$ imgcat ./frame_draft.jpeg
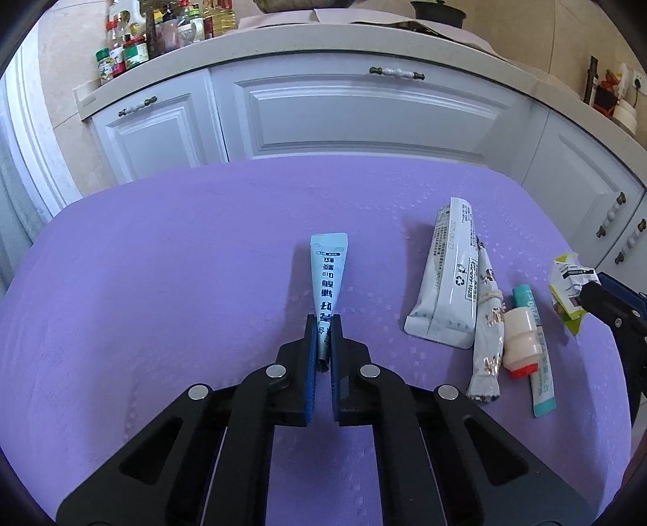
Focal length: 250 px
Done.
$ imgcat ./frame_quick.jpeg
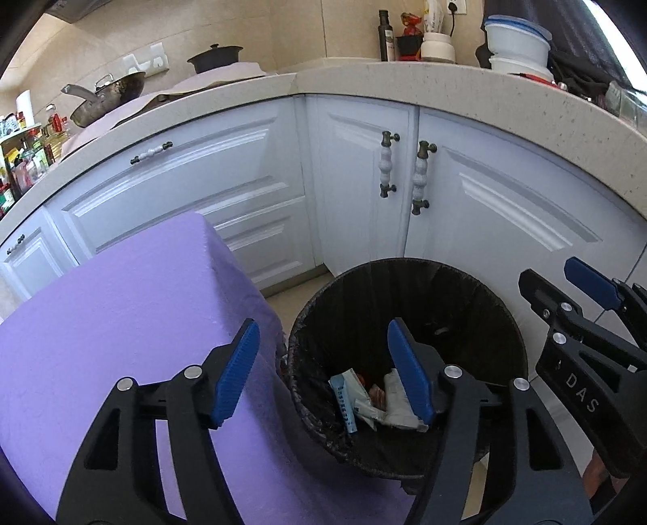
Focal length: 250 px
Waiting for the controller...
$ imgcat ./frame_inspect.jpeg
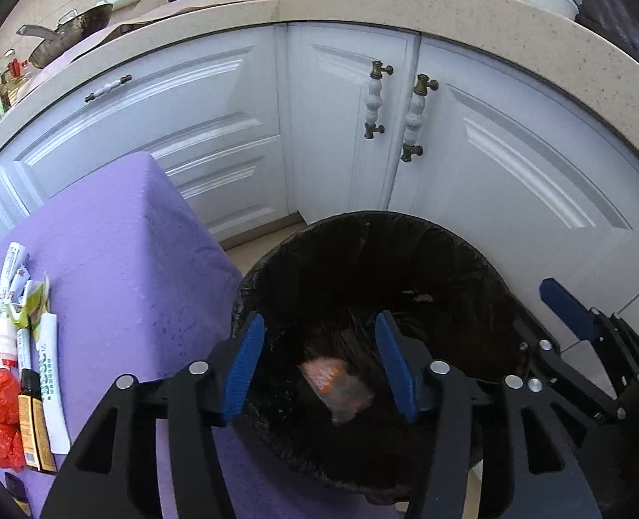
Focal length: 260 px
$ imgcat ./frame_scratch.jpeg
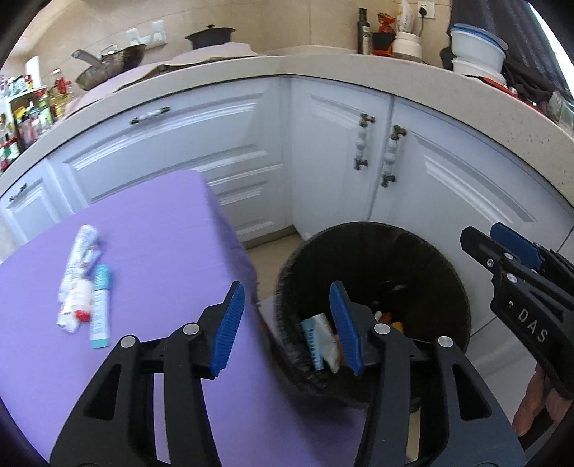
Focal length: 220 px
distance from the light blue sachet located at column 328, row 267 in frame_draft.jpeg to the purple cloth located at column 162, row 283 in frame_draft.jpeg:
12.0 centimeters
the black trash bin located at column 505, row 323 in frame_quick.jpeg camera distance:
24.3 centimeters
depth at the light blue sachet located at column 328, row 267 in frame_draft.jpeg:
13.9 centimeters
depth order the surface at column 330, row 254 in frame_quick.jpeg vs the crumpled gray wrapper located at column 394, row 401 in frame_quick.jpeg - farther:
the surface at column 330, row 254 in frame_quick.jpeg
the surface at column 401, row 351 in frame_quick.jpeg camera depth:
9.5 centimeters
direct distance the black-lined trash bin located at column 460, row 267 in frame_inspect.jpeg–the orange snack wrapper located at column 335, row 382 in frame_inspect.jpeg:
19.6 centimeters
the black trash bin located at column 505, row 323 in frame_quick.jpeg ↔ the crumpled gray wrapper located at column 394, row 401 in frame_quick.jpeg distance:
17.8 centimeters
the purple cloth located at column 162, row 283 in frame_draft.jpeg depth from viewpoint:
15.1 centimeters
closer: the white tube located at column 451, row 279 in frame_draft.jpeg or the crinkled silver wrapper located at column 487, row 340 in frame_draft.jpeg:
the crinkled silver wrapper
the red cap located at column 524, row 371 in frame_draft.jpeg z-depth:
9.3 centimeters
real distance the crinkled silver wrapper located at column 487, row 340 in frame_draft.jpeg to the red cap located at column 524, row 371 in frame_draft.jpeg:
3.2 centimeters
